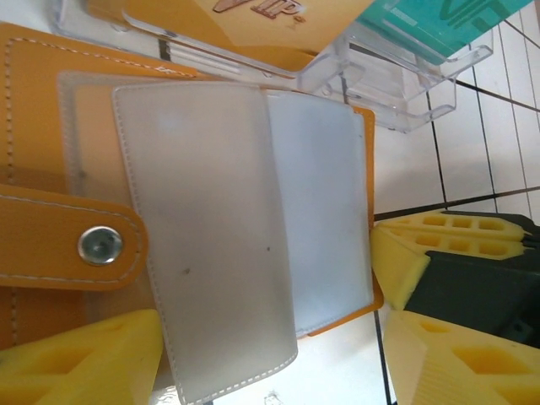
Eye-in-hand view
### Which way should I jog the tool to line it up with the open card holder at 34,126, left or right?
Left.

### fingers -> the floppy sleeve at 211,236: lateral, vertical, depth? Roughly is fine. Spell it out.
Two centimetres to the left, two centimetres up, two centimetres forward.

### how far up or down should you move the gripper, in its own frame, to line up on the open card holder at 34,126? Roughly is fine. Spell it out.
Five centimetres up.

### After going 4 centimetres forward, am I still short of the open card holder at 34,126? True or false?
False.

